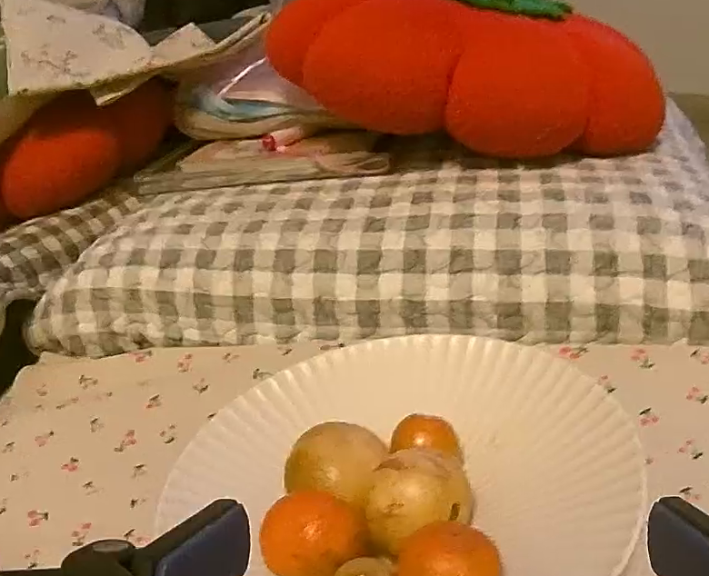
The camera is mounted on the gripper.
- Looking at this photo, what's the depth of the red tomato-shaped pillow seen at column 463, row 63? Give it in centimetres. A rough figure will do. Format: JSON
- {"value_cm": 48}
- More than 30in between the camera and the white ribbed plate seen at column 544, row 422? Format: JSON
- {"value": false}
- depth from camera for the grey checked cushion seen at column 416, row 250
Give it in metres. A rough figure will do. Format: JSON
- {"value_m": 0.43}
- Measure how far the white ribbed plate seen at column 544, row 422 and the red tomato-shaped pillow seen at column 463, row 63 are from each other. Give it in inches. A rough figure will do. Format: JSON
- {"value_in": 12}
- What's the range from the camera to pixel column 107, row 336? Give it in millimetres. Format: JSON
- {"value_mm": 483}
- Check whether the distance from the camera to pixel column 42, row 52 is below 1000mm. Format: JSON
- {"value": true}
